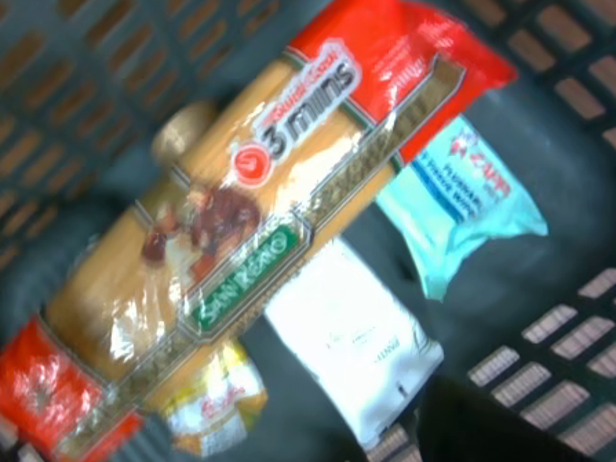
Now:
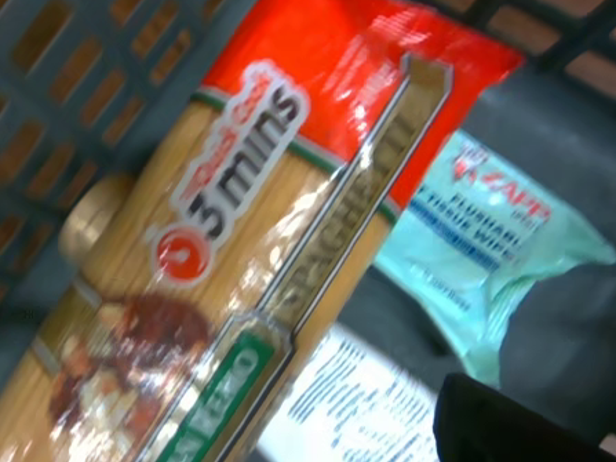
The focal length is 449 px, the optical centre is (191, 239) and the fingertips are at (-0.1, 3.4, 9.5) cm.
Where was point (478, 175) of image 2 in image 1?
[467, 154]
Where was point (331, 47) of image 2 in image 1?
[386, 40]
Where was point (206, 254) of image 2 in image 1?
[268, 168]
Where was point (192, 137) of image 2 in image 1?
[273, 85]
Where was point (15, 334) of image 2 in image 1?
[95, 210]
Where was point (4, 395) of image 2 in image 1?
[107, 240]
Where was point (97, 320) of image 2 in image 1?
[185, 199]
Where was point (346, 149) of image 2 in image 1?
[378, 114]
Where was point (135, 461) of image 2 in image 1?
[193, 295]
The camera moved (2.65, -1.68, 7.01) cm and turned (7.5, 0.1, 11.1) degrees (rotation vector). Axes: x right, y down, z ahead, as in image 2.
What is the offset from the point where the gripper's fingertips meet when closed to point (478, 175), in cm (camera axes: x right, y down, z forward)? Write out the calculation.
Same point in image 1: (467, 154)
Lens distortion: small
Without the rotation = (467, 154) rotated by (-7.5, -0.1, -11.1) degrees = (444, 164)
Disparity in x = 444 - 478 = -34 px
Pixels from centre = 444 - 191 = 253 px
Depth = (focal length * move right - pixels from centre * move ahead) / disparity = (449 * 2.65 - 253 * 7.01) / (-34) = (1189.85 - 1773.53) / (-34) = -583.68 / (-34) = 17.2 cm
Right of the camera: about 11.2 cm
Down from the camera: about -2.5 cm
Offset = (right, down, depth) - fingertips = (11.2, -2.5, 17.2) - (-0.1, 3.4, 9.5) = (11.3, -5.9, 7.7) cm
Between the fingers? no
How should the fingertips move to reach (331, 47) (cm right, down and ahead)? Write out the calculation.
Same point in image 1: (386, 40)
Lens distortion: small
Without the rotation = (386, 40) rotated by (-7.5, -0.1, -11.1) degrees = (341, 75)
Disparity in y = 75 - 47 = 28 px
Pixels from centre = 75 - 239 = -164 px
Depth = (focal length * move down - pixels from centre * move ahead) / disparity = (449 * (-1.68) - (-164) * 7.01) / 28 = (-754.32 - (-1149.64)) / 28 = 395.32 / 28 = 14.1 cm
Right of the camera = (x - centre x) * depth / focal length = (331 - 191) * 14.1 / 449 = 4.4 cm
Down from the camera = (y - centre y) * depth / focal length = (47 - 239) * 14.1 / 449 = -6.0 cm
Offset = (right, down, depth) - fingertips = (4.4, -6.0, 14.1) - (-0.1, 3.4, 9.5) = (4.5, -9.4, 4.6) cm
Between the fingers? no
